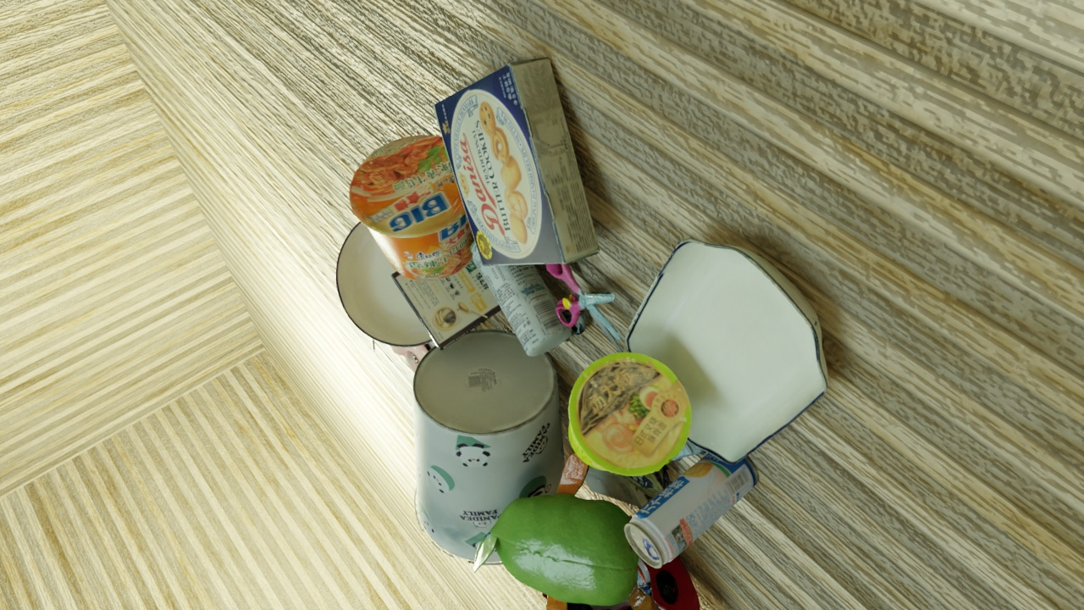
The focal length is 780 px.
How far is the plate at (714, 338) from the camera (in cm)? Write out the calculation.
Opposite edges: (674, 249), (799, 415)
Physical span ≈ 17.9 cm
Apparent span = √((799 − 674)² + (415 − 249)²) = 208 px
Depth = focal length × physical span / apparent span = 780 × 17.9 / 208 = 67.1 cm
